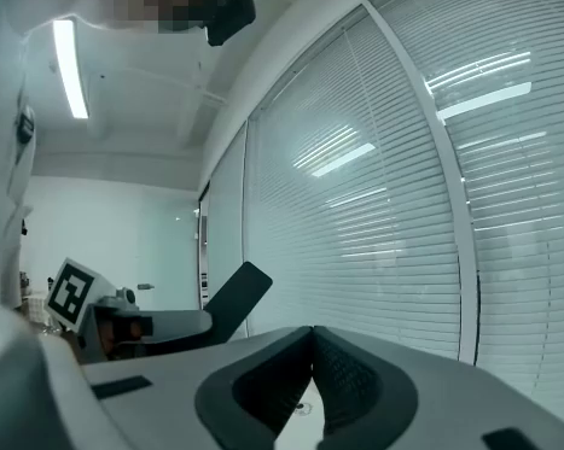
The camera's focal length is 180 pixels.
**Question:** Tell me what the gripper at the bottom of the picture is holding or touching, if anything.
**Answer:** Nothing that can be seen

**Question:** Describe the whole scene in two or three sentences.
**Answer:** The camera looks past a grey gripper with dark jaws toward a wall of glass panels with closed horizontal blinds, which reflect the ceiling lights. On the left is another device with a black-and-white square marker and a dark, flat tip, and part of a person in light clothing seems to be at the edge. A long light glows on the ceiling, and a pale wall stands in the background.

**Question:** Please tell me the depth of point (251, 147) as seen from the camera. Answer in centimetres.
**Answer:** 125.4

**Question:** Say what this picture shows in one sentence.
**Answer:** A wide-angle view from a gripper's camera shows its dark jaws at the bottom, another device with a black-and-white square marker to the left, and large glass panels with closed blinds in a room.

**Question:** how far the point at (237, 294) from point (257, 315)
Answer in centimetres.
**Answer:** 87.2

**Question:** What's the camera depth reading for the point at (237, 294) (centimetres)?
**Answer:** 21.7

